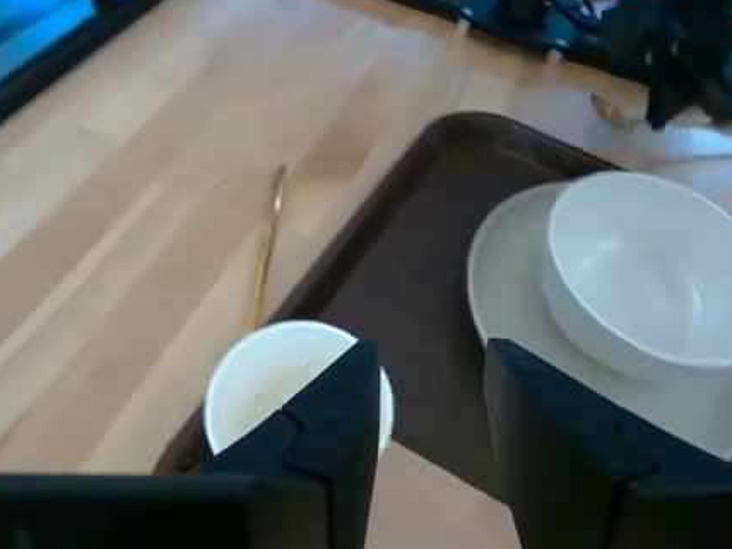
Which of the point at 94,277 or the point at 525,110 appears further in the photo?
the point at 525,110

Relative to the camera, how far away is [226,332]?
375mm

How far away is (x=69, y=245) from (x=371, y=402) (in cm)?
38.5

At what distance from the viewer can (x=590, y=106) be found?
568mm

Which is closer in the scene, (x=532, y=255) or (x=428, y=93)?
(x=532, y=255)

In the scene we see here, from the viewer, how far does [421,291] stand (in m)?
0.409

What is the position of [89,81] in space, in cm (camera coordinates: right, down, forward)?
(-25.3, -17.7, 50.4)

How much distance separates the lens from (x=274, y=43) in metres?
0.569

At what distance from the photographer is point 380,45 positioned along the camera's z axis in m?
0.590

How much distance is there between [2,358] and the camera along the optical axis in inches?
13.68

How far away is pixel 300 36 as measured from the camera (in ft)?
1.911

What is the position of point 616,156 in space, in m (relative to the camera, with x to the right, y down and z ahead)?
(0.241, -0.113, 0.527)

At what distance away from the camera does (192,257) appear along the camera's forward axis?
40.7 centimetres

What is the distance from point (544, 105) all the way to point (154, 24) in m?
0.408

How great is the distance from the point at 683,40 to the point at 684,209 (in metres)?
0.149

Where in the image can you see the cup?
(276, 399)

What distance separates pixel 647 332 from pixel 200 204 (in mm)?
350

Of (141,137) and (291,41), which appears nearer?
(141,137)
